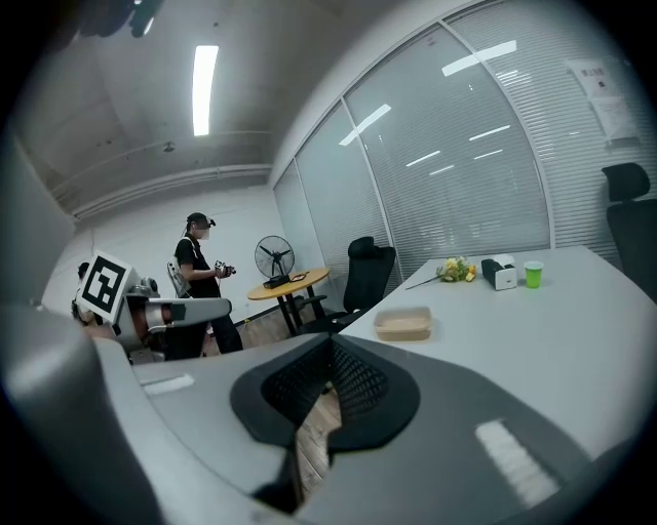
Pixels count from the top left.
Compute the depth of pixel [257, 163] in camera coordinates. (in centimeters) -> approximately 255.2 centimeters
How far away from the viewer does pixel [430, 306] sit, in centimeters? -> approximately 47.6 centimeters
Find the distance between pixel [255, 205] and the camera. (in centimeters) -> approximately 266.2 centimeters
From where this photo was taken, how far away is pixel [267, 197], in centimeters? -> approximately 276.7 centimeters
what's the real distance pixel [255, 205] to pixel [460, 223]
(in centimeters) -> approximately 301.2 centimeters
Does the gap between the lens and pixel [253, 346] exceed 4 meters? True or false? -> false
